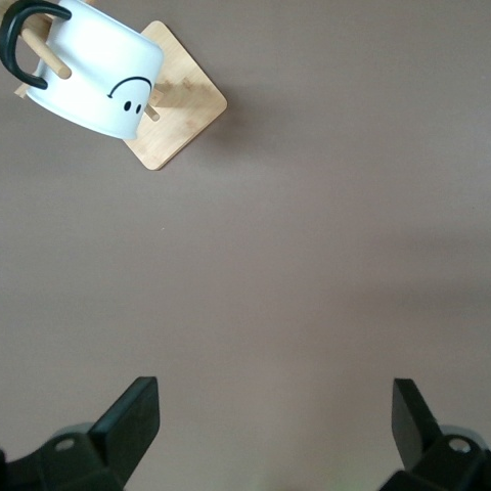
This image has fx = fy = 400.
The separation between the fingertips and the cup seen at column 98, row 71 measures 30.6 centimetres.
